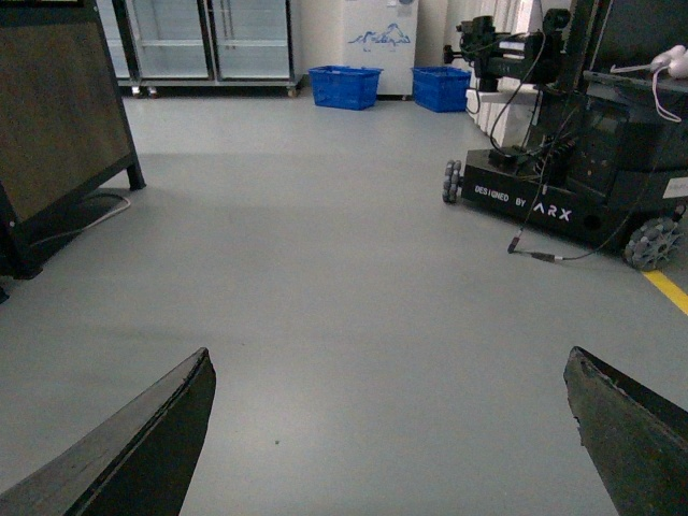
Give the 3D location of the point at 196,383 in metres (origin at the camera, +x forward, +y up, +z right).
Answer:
(0.088, -0.025, -0.031)

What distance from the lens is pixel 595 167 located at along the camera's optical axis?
1146 mm

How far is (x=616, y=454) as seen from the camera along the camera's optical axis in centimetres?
8.0

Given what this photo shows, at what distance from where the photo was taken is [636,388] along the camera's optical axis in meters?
0.082

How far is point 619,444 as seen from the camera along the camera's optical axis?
0.080 metres

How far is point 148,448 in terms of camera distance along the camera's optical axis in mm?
73

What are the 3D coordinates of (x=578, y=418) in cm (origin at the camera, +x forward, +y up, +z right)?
(9.4, -3.5, 5.2)

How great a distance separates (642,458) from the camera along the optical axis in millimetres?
76

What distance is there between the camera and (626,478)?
7.8 cm

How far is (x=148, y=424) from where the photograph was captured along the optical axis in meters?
0.074

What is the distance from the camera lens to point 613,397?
3.19 inches

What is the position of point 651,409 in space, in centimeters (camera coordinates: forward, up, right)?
(7.5, -2.6, 5.5)
